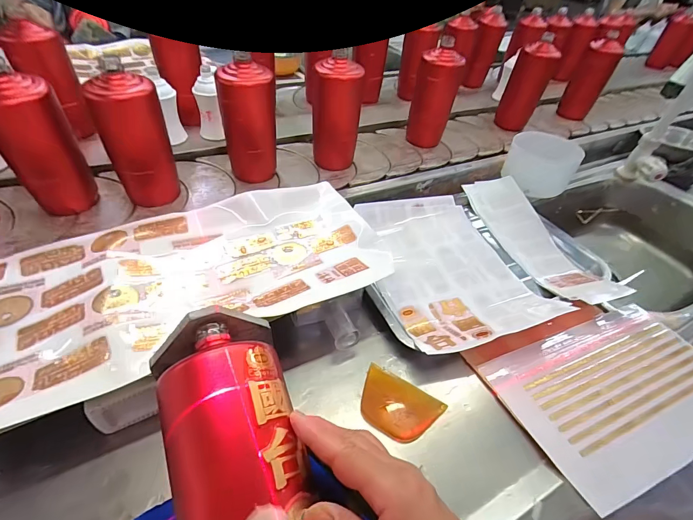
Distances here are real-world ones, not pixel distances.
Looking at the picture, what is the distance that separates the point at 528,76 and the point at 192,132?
732mm

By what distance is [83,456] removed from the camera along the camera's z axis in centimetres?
31.9

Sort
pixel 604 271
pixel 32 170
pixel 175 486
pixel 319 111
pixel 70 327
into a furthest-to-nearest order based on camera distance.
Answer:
1. pixel 319 111
2. pixel 604 271
3. pixel 32 170
4. pixel 70 327
5. pixel 175 486

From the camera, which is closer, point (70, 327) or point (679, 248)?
point (70, 327)

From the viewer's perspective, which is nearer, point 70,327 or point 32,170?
point 70,327

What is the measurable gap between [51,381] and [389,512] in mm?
299

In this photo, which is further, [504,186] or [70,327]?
[504,186]

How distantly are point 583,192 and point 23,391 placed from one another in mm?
933

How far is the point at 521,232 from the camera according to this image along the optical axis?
24.03 inches

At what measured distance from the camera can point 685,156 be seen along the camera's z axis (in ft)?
2.602

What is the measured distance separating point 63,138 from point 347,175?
0.423 metres

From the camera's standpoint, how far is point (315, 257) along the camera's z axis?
1.462ft

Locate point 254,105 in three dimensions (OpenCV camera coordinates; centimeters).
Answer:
(-13.8, -23.2, 53.2)

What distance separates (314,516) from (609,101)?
1395mm

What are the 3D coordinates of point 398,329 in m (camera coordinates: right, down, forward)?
(0.061, 0.082, 0.419)

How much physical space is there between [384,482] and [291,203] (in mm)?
385

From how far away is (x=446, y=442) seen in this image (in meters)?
0.343

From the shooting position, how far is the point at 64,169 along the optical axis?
488mm

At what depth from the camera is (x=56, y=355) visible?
32.3 centimetres

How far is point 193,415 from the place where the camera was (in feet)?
0.734

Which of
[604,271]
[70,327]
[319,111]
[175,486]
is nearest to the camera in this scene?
[175,486]

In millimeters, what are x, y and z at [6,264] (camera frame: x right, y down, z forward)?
(-382, 4, 397)

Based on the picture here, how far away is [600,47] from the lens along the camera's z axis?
86.7 centimetres
